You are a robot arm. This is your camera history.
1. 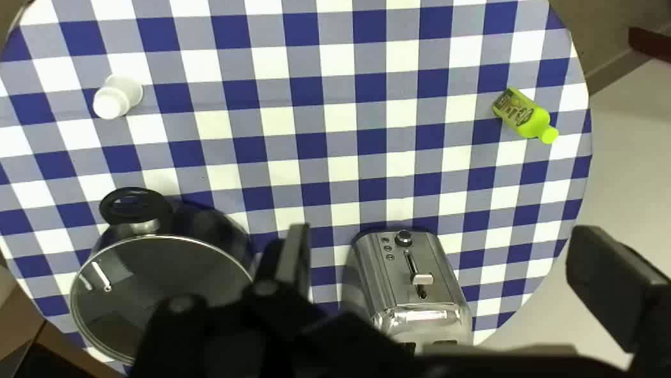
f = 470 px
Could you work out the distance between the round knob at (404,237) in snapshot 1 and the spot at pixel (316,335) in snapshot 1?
Around 64.1 cm.

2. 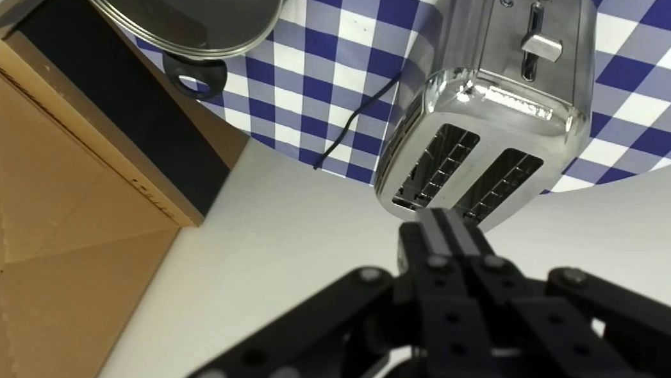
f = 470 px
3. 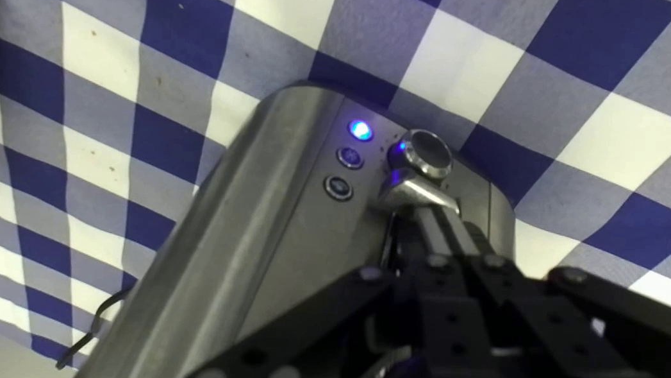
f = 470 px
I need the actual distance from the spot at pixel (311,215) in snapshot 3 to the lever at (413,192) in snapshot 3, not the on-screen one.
Around 3.8 cm.

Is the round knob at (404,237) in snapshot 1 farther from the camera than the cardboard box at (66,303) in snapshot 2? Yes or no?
No.

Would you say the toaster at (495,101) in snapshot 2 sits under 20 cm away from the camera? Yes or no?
No.

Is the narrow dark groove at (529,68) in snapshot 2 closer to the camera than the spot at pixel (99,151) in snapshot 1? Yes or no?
Yes.

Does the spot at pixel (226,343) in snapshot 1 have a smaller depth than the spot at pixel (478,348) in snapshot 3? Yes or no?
No.

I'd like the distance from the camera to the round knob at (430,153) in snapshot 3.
Around 18.3 cm.

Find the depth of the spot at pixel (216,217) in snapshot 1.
Around 69.8 cm.

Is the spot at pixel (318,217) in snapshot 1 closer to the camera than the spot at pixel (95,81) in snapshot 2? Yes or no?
Yes.

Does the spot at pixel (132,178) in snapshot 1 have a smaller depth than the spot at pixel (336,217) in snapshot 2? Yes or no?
Yes.

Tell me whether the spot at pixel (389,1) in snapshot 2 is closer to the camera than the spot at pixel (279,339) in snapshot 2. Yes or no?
No.

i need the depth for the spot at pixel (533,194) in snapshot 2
Around 44.4 cm.

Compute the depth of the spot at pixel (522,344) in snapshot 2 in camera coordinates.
Around 10.1 cm.

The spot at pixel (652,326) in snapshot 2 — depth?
Around 10.3 cm.

